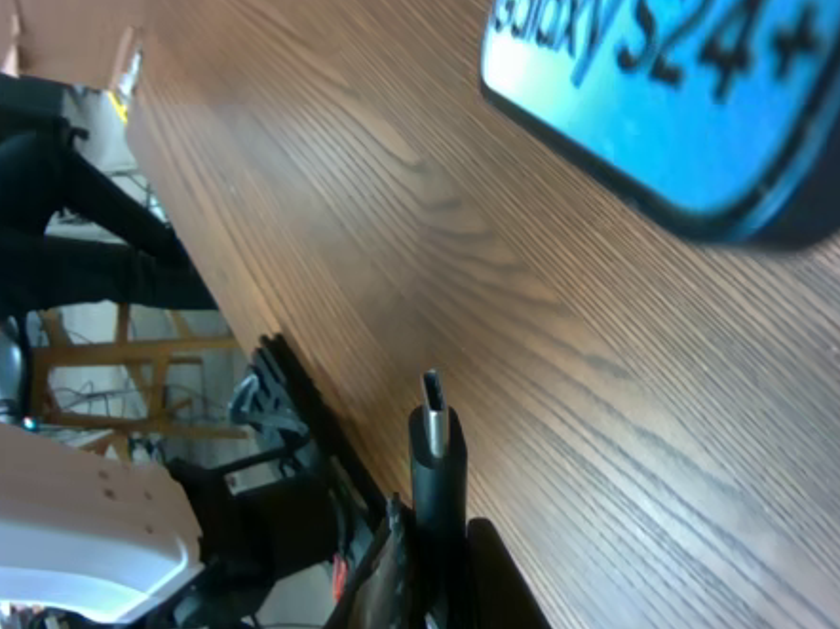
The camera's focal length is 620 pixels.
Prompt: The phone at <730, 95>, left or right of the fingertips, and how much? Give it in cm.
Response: 2.0 centimeters right

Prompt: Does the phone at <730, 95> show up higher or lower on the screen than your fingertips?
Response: higher

